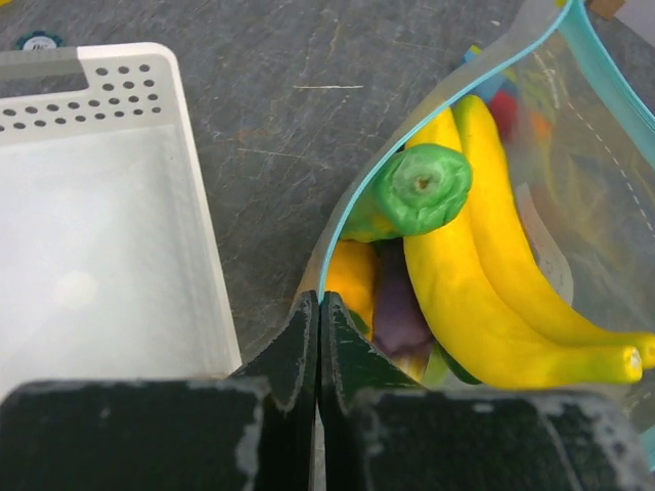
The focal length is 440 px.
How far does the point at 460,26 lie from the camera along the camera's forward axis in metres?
0.498

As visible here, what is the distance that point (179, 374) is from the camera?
322 mm

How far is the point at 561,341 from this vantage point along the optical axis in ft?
0.626

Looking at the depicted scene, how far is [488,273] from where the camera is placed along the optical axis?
219 millimetres

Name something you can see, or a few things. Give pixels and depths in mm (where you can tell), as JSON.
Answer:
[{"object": "orange pepper", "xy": [351, 276], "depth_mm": 245}, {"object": "purple eggplant", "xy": [395, 313], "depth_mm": 237}, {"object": "light-blue zipper", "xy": [351, 204]}]

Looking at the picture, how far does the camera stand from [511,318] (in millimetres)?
202

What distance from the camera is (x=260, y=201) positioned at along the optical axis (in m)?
0.381

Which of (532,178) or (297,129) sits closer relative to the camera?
(532,178)

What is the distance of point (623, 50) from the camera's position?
536 mm

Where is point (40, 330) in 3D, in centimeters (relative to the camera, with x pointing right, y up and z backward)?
(-20.5, -6.1, -31.4)

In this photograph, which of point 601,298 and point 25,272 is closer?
point 601,298

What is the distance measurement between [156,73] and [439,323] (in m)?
0.273

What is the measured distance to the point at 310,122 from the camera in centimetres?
41.7

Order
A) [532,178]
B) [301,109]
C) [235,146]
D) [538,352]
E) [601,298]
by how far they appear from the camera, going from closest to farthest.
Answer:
[538,352], [601,298], [532,178], [235,146], [301,109]

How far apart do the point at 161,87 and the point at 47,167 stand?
0.113m

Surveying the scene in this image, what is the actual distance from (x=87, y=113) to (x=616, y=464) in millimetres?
400

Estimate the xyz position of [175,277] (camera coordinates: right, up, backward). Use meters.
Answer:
(-0.119, -0.025, -0.345)

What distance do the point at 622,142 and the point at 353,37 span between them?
0.350 meters
